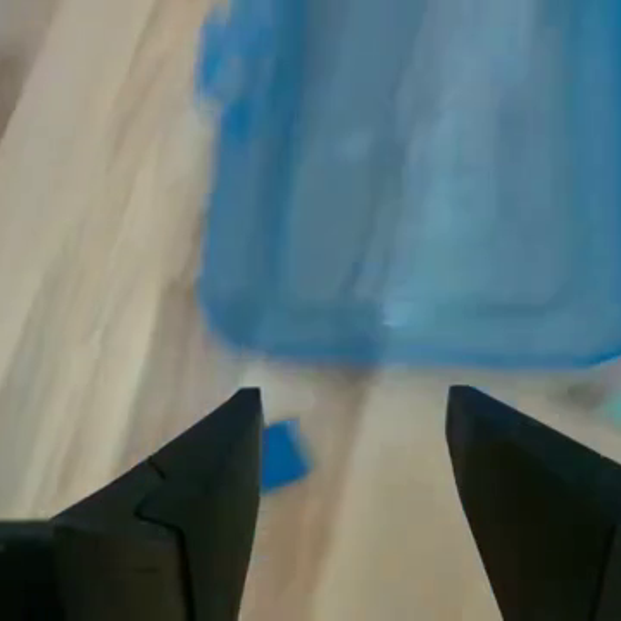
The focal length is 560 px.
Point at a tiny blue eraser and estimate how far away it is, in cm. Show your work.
Pixel: (282, 452)
Edge pixels: (285, 421), (285, 485)
Size in pixels = 485 - 421 = 64 px
True size ≈ 2.1 cm
Depth = focal length · true size / size in pixels = 560 · 2.1 / 64 = 18.4 cm
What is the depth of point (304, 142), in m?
0.214
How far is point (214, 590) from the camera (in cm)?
7.3
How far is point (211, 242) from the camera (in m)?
0.209
